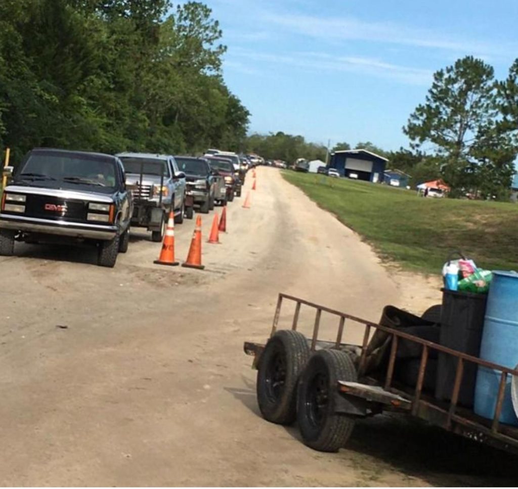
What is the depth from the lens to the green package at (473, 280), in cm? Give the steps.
Edges: (458, 281), (490, 281)
Real span across the line of sight ≈ 21.9 cm
Span in the image = 490 - 458 = 32 px
Focal length ≈ 930 px
Depth = focal length · real span / span in the image = 930 · 21.9 / 32 = 636.5 cm
